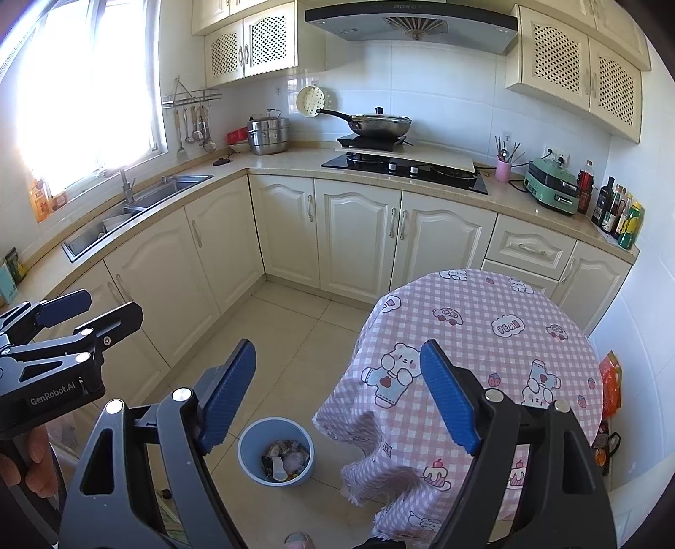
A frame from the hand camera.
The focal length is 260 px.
Need depth of the spot at pixel <241, 213> from the camera.
4 feet
Need depth of the spot at pixel <241, 273> from the camera.
5 feet
Need depth of the spot at pixel <334, 97> from the camera.
4 feet
Need depth of the spot at pixel <368, 217> from the camera.
4 feet
Need depth of the spot at pixel <287, 87> from the camera.
5 feet
Need depth of the spot at pixel <248, 202> from the camera.
4 feet
What distance separates the spot at pixel <287, 87> from the spot at pixel <368, 217>?
4 feet
